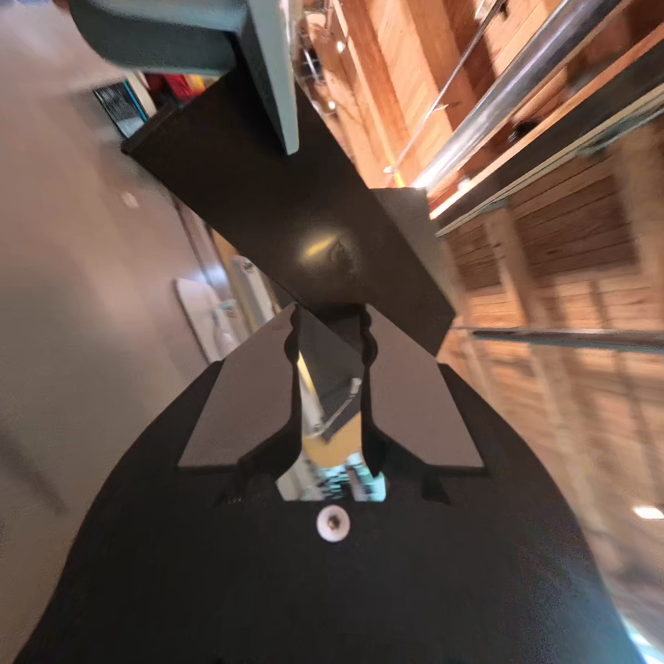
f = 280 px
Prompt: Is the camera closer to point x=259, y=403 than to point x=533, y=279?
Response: yes

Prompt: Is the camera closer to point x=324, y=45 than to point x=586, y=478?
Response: no

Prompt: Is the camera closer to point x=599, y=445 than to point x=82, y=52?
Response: no

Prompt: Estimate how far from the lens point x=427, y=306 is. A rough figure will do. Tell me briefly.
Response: 0.2 meters or so.

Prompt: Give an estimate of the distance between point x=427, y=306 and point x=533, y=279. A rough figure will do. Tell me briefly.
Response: ~3.7 meters

